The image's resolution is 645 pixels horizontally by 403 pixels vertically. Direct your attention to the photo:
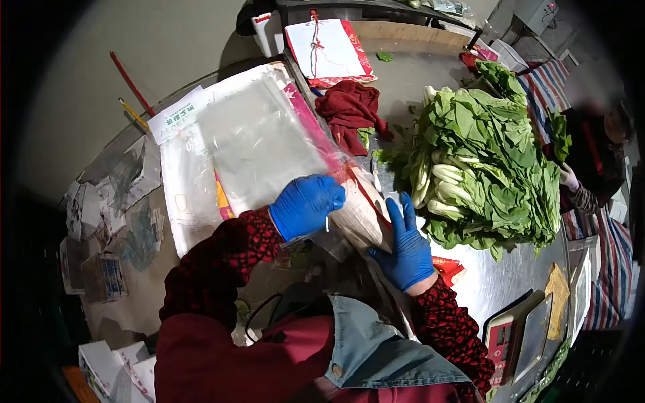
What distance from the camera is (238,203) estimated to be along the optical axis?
0.458 m

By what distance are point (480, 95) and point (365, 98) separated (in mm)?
357

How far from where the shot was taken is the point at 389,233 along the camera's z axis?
0.329m

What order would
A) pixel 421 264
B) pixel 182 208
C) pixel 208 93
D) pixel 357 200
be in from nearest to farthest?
pixel 421 264 → pixel 357 200 → pixel 182 208 → pixel 208 93

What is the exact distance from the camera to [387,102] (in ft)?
1.922

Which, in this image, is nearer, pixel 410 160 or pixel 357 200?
pixel 357 200

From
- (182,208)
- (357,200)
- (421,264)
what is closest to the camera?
(421,264)

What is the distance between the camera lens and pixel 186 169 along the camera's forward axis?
481 mm

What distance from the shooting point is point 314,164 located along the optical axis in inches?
18.85

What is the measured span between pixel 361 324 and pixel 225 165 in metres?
0.483

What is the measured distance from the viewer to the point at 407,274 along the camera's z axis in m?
0.287

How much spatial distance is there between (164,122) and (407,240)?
0.775 metres

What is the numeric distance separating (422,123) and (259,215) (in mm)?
421

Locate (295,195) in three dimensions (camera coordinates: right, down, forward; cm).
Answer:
(-4.9, -2.5, 28.7)

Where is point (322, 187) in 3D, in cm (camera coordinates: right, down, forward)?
(-1.2, -3.6, 28.7)

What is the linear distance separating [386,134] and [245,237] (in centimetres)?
46.8

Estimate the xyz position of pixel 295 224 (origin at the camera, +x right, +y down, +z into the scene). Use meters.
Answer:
(-0.049, 0.015, 0.285)

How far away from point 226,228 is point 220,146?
1.118 ft

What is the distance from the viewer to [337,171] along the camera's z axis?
0.358 meters

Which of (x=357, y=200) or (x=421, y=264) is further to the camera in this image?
(x=357, y=200)

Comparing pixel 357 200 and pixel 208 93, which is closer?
pixel 357 200

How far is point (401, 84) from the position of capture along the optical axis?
59.4cm

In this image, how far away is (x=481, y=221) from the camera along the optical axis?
0.417m
